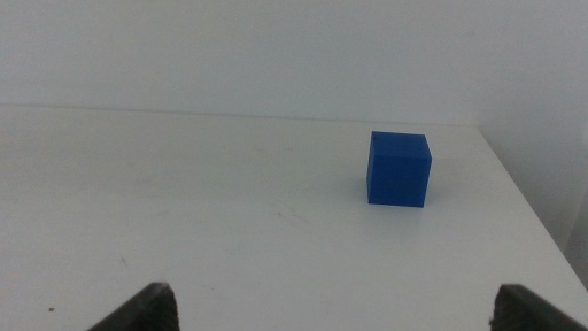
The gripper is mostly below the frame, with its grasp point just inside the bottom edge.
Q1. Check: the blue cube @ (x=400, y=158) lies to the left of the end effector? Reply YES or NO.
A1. NO

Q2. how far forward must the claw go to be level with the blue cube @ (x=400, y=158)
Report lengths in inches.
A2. 12.8 in

